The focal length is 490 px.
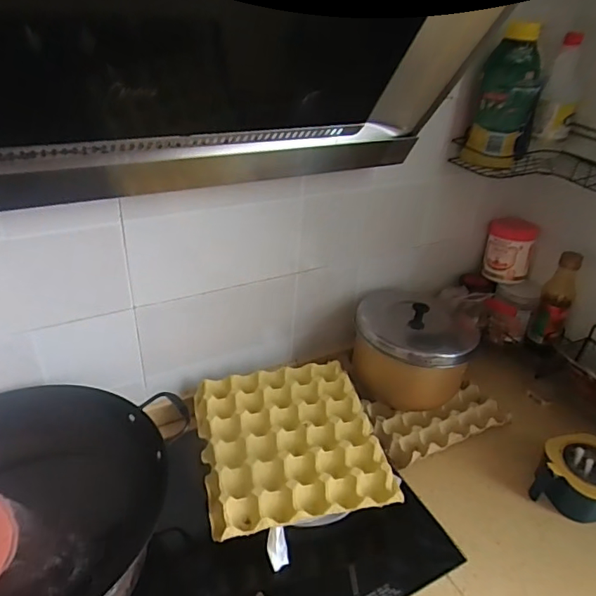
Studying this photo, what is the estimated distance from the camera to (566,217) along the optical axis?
3.364ft

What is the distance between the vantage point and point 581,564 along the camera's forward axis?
75.6 cm

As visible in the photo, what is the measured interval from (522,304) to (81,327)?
2.932 feet

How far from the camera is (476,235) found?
3.659 feet

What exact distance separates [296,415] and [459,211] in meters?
0.562

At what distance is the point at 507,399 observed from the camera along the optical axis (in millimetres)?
1096

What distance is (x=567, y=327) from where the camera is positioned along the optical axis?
1.077 meters

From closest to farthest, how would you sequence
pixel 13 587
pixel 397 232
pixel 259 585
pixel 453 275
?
pixel 13 587 → pixel 259 585 → pixel 397 232 → pixel 453 275

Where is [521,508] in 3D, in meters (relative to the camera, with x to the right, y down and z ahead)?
(0.393, 0.370, 0.856)

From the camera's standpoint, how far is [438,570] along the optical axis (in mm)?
744

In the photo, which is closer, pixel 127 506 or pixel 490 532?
pixel 127 506

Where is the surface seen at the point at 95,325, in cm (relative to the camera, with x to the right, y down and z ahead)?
(-32.7, 4.5, 78.8)

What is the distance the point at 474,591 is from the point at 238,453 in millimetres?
407

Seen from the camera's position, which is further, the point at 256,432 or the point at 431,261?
the point at 431,261

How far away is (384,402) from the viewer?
974mm

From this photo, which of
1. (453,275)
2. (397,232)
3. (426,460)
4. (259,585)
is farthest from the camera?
(453,275)

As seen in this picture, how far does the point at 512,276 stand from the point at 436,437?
42.0 centimetres

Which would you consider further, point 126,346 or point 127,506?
point 126,346

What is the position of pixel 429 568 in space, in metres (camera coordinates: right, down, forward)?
(0.200, 0.413, 0.744)

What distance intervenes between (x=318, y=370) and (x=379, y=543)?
315 millimetres

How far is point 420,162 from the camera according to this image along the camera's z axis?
937 mm

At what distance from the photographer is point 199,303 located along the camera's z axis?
2.875ft

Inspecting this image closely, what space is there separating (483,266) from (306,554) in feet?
2.383
